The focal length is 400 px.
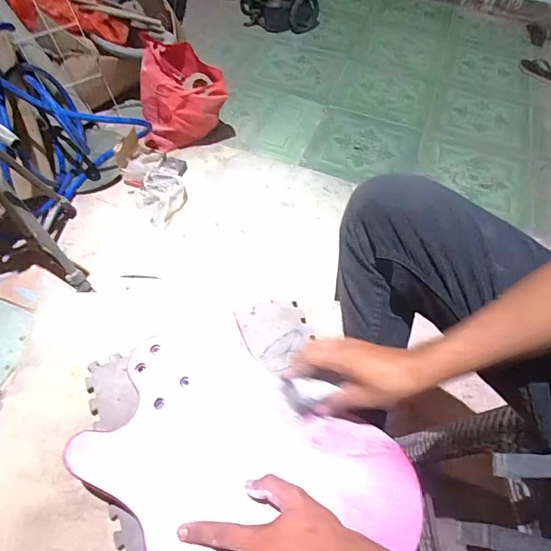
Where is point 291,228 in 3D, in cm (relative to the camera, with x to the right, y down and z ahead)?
(4.9, -14.6, 122.5)

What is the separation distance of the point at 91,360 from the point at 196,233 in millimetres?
695

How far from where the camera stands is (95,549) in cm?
42.9

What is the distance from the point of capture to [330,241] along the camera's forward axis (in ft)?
4.048

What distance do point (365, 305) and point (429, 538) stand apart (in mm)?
457

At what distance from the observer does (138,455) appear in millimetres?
438

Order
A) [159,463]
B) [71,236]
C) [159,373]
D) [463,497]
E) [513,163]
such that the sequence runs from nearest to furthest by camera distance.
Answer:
[159,463]
[159,373]
[463,497]
[71,236]
[513,163]

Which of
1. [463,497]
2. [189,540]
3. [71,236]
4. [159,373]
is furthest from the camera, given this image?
[71,236]

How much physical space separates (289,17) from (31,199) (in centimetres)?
138.4

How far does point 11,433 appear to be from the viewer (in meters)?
0.488

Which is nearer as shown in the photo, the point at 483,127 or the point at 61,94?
the point at 61,94

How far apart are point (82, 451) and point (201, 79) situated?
1.123 metres

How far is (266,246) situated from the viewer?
1193mm

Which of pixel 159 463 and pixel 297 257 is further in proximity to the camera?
pixel 297 257

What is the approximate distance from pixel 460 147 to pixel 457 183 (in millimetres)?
214

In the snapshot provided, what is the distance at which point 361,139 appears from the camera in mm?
1438

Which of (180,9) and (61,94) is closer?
(61,94)

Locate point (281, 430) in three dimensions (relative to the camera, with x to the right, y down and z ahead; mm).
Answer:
(7, 179, 457)

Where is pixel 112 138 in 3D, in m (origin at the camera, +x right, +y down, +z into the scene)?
(-0.554, -0.468, 1.349)

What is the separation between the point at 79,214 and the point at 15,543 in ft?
3.084

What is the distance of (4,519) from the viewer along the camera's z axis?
0.439 meters

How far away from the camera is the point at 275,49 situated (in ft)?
5.560

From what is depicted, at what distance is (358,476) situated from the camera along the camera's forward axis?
0.437 meters
